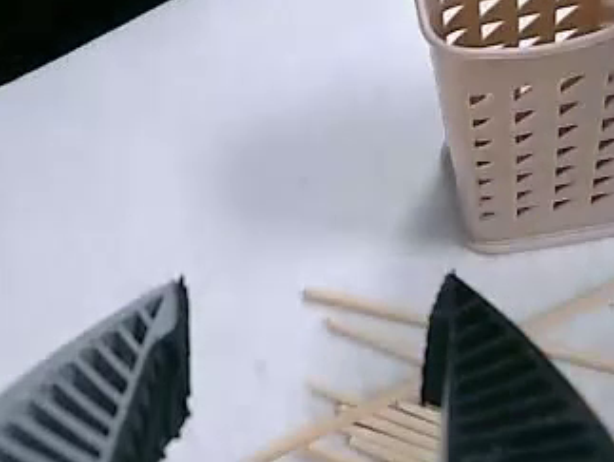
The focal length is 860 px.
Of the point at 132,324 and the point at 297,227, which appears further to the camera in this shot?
the point at 297,227

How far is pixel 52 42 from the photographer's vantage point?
2.730 feet

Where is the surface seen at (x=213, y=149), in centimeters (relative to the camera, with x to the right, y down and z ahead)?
(-4.9, -4.3, 45.6)

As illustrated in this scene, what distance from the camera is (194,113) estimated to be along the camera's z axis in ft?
1.539

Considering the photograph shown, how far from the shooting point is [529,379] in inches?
4.64

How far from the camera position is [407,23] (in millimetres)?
462

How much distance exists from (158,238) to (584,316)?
0.664 feet

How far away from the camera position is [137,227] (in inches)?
17.62

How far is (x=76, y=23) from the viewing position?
0.825 metres

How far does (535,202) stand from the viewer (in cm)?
36.9

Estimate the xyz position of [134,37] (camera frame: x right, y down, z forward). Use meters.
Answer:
(-0.102, -0.115, 0.499)

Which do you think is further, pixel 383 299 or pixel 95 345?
pixel 383 299

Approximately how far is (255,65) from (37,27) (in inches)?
16.69

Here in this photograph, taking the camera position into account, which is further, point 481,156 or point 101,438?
point 481,156

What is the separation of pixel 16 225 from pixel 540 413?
1.322ft

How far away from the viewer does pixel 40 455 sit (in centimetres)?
9.9

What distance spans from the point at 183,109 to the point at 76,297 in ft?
0.386
